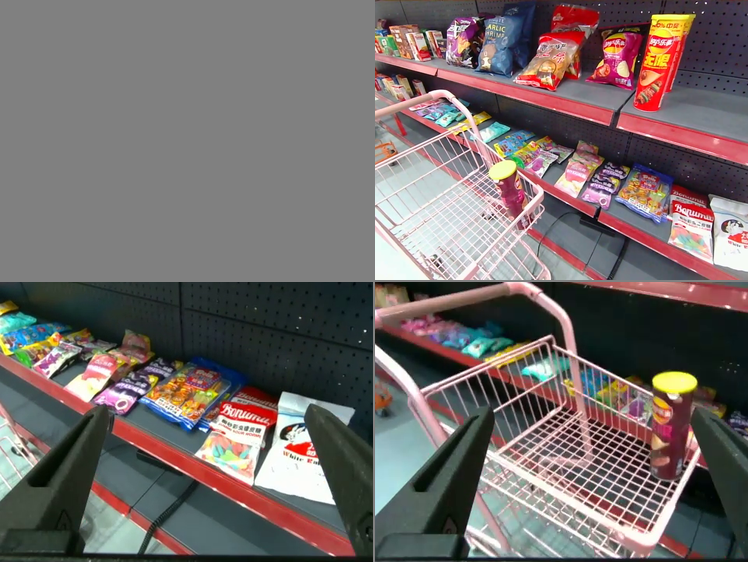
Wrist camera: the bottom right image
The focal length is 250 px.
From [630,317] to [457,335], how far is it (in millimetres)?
904

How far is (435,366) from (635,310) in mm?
1652

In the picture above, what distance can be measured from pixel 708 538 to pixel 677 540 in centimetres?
12.3

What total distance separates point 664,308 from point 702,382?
0.964ft

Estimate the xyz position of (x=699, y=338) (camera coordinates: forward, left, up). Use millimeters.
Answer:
(820, -465, 280)

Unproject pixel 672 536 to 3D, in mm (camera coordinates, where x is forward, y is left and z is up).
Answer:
(927, -429, -440)

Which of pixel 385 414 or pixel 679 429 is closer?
pixel 679 429

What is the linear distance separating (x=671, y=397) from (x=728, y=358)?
1.872 feet

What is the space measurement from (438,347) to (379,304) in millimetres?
730

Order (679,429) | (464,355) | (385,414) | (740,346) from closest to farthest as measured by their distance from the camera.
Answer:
(679,429), (740,346), (464,355), (385,414)

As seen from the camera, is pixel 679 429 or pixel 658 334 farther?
pixel 658 334

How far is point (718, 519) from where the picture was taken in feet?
3.173

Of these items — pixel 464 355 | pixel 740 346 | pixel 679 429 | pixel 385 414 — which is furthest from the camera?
pixel 385 414

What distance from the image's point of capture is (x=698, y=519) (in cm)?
97.2

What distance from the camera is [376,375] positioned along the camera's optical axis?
208.6cm

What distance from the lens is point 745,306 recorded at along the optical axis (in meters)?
0.470

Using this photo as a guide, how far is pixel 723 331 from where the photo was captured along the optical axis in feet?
2.527

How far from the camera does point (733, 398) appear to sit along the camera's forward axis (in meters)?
0.851

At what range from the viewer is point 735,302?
480 millimetres

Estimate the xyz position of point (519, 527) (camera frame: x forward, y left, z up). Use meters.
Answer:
(1.084, 0.178, -0.454)

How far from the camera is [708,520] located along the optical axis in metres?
0.967

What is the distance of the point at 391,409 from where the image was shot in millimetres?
1781
